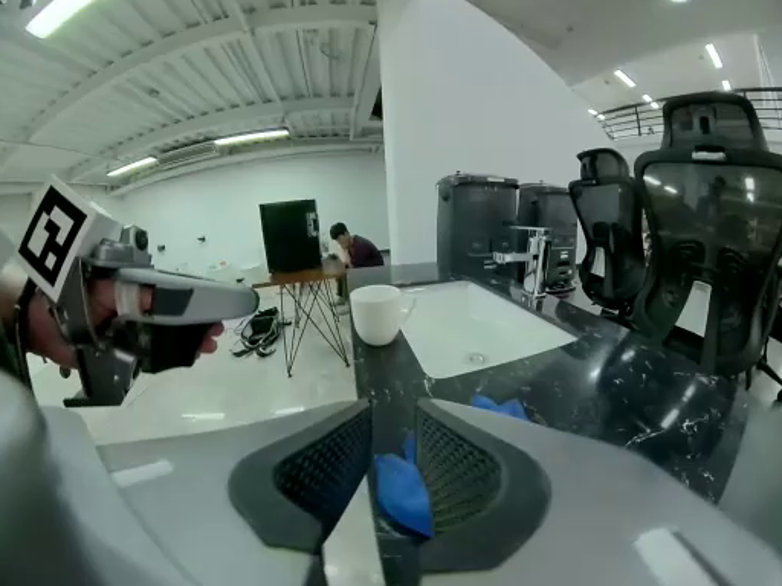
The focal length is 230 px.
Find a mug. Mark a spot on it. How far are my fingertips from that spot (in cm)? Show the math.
Where the fingertips would meet: at (383, 397), depth ≈ 10.7 cm
Mug: at (379, 307), depth ≈ 32.4 cm
Ahead = object depth − fingertip depth = 32.4 − 10.7 = 21.7 cm
Right of the fingertips ≈ -1.9 cm
Down from the fingertips ≈ -2.7 cm
Total distance = √(ahead² + right² + down²) = √(21.7² + (-1.9)² + (-2.7)²) = 21.9 cm
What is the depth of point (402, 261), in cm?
131.3
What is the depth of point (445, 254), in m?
1.669
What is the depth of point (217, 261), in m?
3.816
